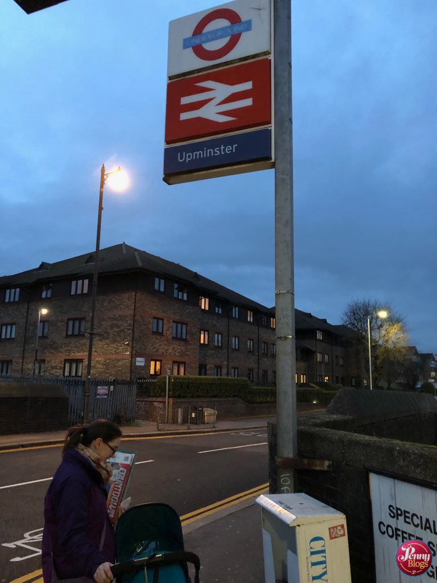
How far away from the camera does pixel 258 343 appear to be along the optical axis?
46.5m

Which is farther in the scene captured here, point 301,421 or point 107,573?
point 301,421

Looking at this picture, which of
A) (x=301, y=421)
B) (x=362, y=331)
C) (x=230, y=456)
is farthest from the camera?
(x=362, y=331)

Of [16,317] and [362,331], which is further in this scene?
[362,331]

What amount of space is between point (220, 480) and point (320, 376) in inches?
2064

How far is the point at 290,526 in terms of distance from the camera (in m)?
2.63

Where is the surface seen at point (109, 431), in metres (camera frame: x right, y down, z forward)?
(-0.72, 0.93, 2.84)

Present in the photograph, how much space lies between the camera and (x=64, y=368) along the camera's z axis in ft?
105

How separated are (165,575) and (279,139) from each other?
3.41m

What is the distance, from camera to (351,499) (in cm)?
362

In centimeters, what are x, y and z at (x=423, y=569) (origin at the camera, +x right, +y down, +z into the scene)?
(135, 184, 285)

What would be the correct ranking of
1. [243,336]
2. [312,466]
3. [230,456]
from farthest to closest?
[243,336]
[230,456]
[312,466]

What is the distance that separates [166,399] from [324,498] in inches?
800

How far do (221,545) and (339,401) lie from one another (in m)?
3.40

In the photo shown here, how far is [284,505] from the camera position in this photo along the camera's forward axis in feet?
9.40

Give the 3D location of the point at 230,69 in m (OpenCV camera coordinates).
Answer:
(0.11, -2.13, 4.14)

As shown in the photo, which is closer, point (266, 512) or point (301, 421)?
point (266, 512)

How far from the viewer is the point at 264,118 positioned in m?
3.91

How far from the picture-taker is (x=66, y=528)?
243 centimetres

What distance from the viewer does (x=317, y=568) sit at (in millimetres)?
2562

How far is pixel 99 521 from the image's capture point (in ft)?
8.80

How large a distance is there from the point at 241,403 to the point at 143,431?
540 inches

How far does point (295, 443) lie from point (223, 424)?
2310cm
